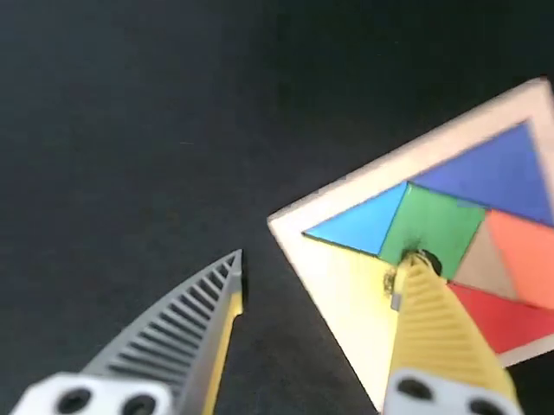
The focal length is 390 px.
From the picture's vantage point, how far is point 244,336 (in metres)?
0.203

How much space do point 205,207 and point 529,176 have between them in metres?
0.137

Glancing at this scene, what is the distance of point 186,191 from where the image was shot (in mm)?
178

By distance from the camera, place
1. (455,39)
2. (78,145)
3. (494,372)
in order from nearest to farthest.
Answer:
(494,372) → (455,39) → (78,145)

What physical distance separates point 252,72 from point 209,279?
3.40 inches

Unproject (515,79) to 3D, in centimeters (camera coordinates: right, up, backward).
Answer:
(9.5, 4.7, -15.1)

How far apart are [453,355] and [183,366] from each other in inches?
2.24

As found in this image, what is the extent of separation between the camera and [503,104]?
0.151 m

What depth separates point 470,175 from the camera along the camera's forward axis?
161mm

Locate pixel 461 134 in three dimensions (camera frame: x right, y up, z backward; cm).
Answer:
(7.6, 2.7, -15.5)

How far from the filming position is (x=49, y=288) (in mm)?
199

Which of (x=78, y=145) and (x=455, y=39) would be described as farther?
(x=78, y=145)

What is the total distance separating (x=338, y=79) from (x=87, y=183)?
0.389 feet

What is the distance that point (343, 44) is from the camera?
0.151 m

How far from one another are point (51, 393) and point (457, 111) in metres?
0.160

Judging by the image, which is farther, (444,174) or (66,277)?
(66,277)

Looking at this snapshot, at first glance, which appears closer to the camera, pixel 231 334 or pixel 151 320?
pixel 151 320

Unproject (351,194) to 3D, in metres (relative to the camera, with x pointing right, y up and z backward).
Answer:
(0.035, 0.004, -0.166)

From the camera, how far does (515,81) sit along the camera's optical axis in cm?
15.2

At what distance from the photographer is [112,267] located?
0.194m

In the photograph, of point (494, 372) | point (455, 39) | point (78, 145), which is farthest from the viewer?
point (78, 145)

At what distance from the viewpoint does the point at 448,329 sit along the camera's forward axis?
0.093 m
